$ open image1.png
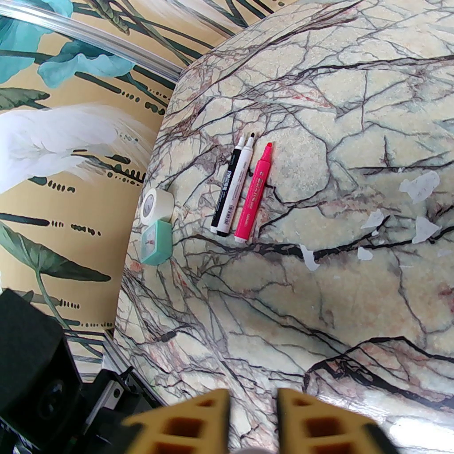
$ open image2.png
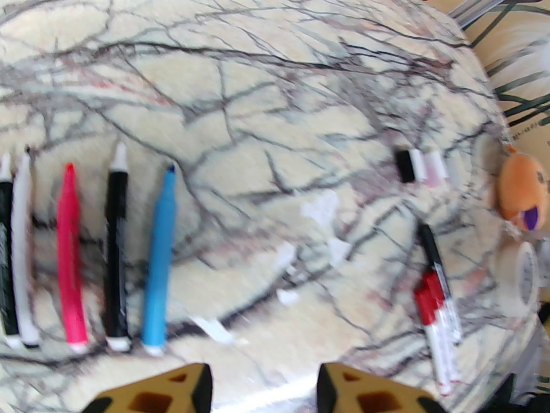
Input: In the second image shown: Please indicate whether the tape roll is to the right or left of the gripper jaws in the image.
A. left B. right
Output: B
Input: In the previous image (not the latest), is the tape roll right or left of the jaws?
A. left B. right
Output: A
